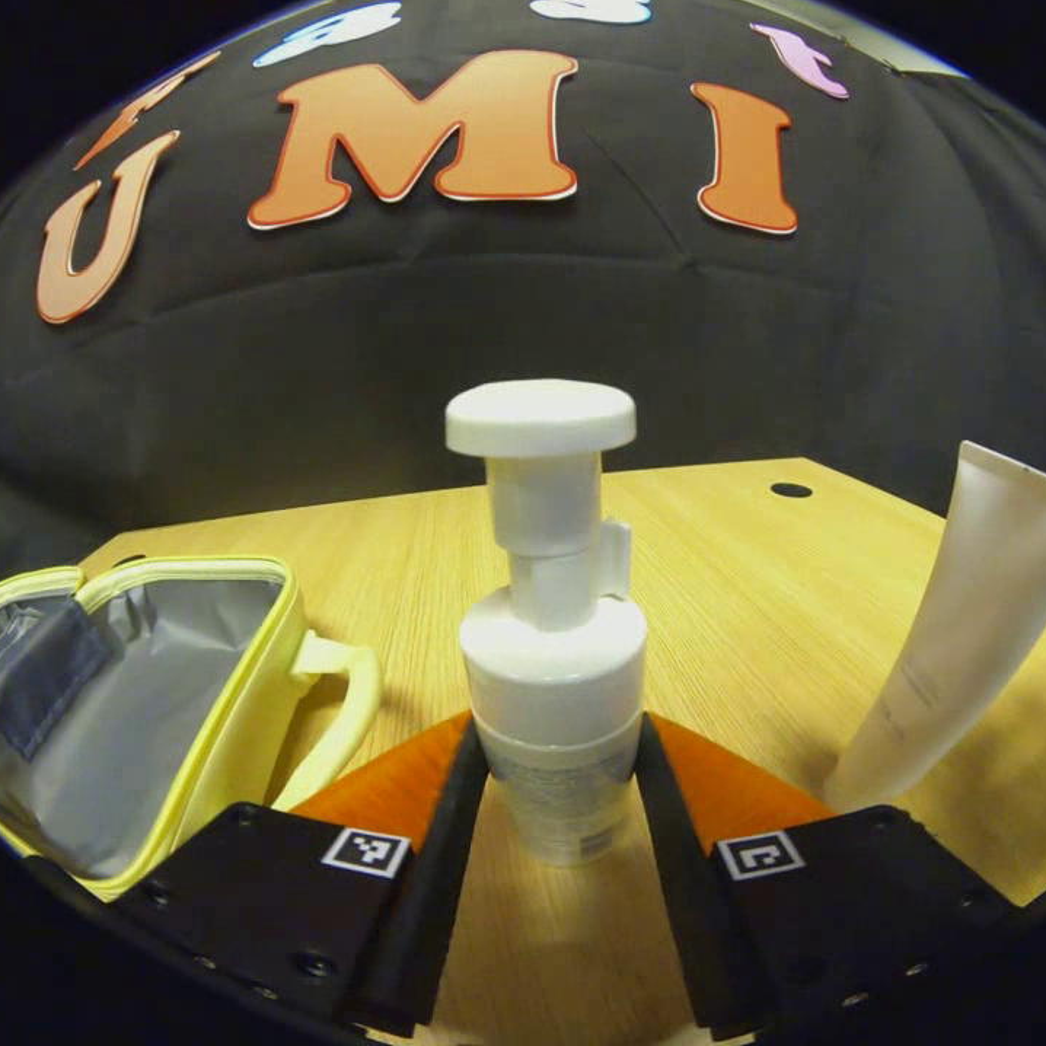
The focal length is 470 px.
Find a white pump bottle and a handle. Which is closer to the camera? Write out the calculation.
White pump bottle: pixel (555, 632), depth: about 10.1 cm
Handle: pixel (328, 657), depth: about 22.9 cm
Compare the depths: 10.1 < 22.9
Closer to the camera: white pump bottle
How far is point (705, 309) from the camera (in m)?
0.524
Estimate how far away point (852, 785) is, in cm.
14.4
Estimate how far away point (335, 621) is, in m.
0.368
